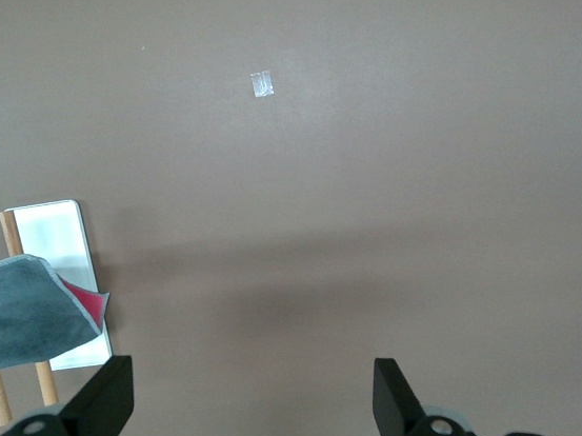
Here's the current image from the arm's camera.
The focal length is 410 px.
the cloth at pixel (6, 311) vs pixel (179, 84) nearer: The cloth at pixel (6, 311)
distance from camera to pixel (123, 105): 53.7 cm
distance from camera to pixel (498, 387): 58.7 cm
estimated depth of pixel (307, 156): 54.3 cm
